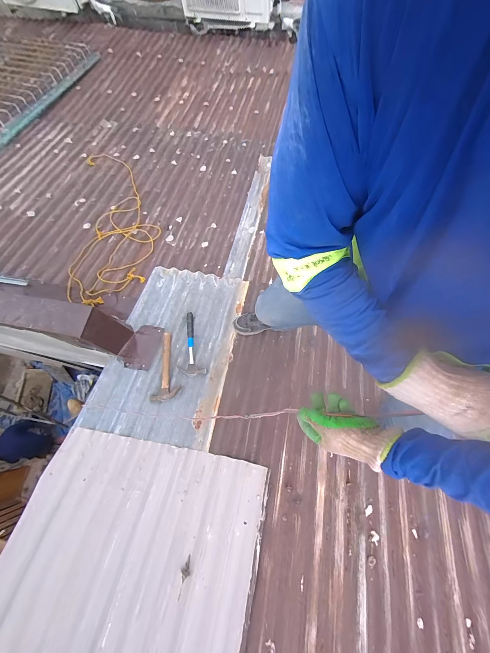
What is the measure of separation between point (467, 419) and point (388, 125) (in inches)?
11.74

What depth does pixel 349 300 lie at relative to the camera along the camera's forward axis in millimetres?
303

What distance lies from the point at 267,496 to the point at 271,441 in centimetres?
19.5

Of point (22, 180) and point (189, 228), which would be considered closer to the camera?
point (189, 228)

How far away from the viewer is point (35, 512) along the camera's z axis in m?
0.90

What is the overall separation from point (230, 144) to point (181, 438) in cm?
227.3

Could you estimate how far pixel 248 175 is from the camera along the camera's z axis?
6.602 ft

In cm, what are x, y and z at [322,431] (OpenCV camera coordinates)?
(13.0, 17.8, 42.8)

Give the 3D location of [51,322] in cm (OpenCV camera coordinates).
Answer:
(-73.9, -1.1, 104.3)

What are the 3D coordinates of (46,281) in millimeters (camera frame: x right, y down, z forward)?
(-1102, -243, 1526)

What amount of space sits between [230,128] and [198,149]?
0.39 metres

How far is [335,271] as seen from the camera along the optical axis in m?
0.30

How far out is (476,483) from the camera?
0.28 m

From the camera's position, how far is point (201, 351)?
4.123 ft

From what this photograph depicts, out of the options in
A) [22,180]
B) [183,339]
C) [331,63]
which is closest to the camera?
[331,63]

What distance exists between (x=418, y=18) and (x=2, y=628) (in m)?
1.46

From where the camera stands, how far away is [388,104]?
0.15m

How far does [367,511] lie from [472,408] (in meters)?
0.92

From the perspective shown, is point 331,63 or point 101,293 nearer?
point 331,63

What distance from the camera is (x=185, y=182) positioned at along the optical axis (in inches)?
79.21

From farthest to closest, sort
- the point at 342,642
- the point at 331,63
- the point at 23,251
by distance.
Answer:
the point at 23,251 > the point at 342,642 > the point at 331,63

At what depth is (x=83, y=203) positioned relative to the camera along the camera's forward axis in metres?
1.89
